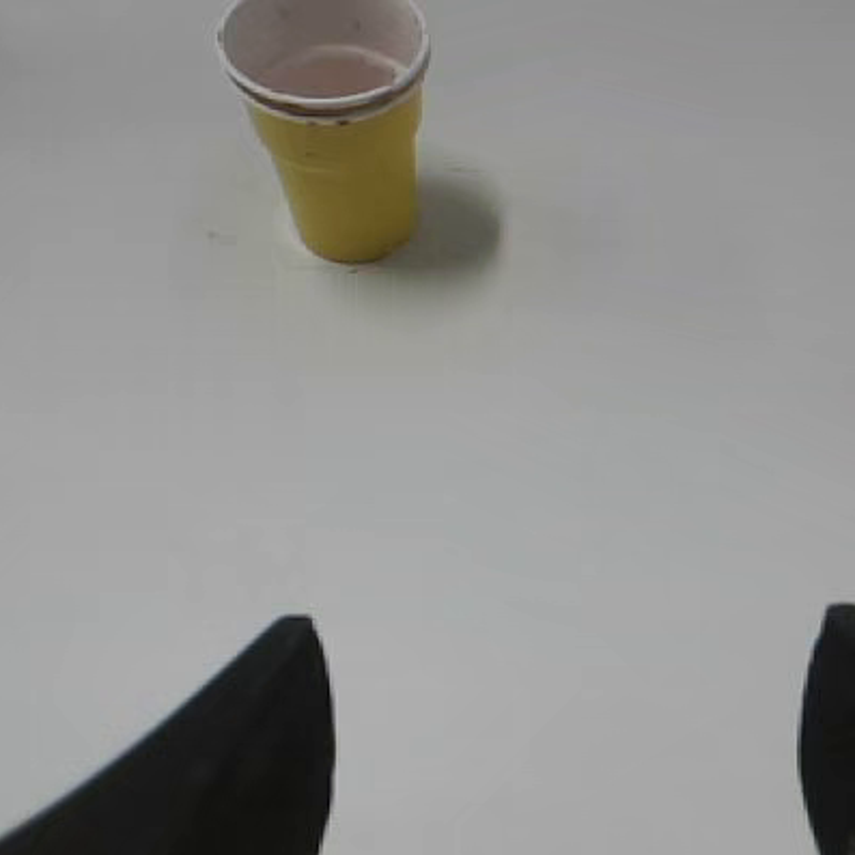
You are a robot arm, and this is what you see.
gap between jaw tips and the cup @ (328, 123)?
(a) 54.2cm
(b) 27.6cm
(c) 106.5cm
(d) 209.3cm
(b)
